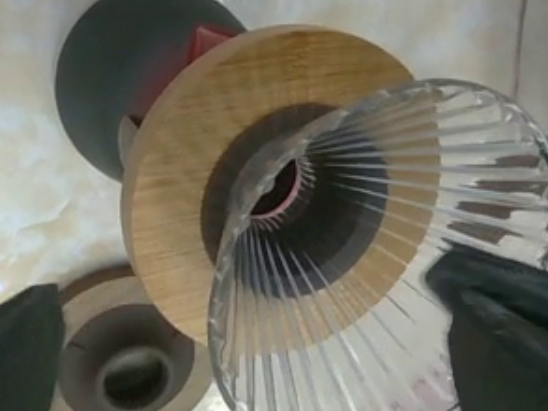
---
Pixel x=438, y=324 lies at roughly 201 millimeters from the camera.
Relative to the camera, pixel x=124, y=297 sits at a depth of 348 millimeters.
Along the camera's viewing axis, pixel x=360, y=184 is 215 millimeters out.
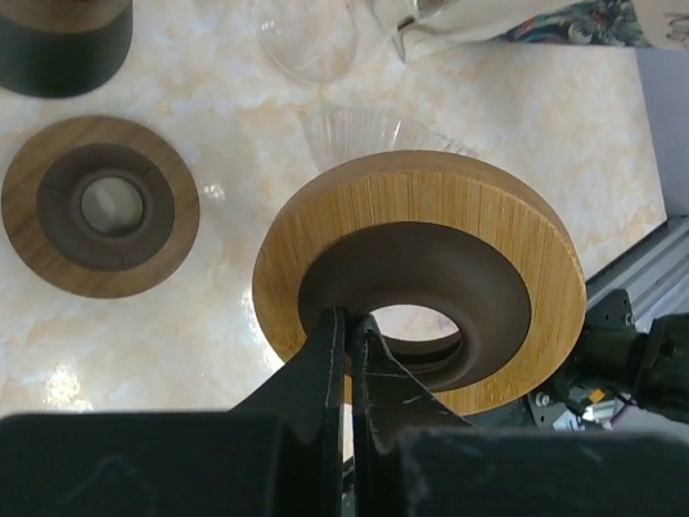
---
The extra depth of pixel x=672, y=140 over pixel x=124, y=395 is 370 millimeters.
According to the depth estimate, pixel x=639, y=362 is 442 millimeters from the camera.
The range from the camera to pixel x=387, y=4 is 379 millimeters.
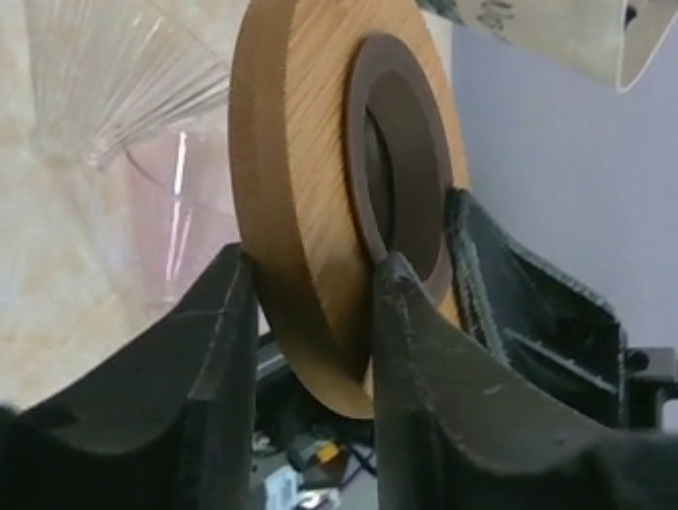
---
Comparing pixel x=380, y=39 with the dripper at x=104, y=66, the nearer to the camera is pixel x=380, y=39.
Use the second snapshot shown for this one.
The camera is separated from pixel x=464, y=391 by 163 millimeters.
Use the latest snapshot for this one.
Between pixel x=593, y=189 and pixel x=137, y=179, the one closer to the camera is pixel x=137, y=179.
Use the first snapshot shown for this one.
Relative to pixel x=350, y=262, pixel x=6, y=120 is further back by 92 millimeters.
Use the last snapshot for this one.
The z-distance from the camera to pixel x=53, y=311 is 420 millimeters.
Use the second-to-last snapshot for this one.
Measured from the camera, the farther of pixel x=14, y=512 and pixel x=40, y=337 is pixel x=40, y=337.
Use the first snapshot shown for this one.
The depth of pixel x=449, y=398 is 184 millimeters.
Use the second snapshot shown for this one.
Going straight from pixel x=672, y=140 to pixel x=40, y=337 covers 741 millimeters.
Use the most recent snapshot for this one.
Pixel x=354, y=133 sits 145 millimeters from the camera.
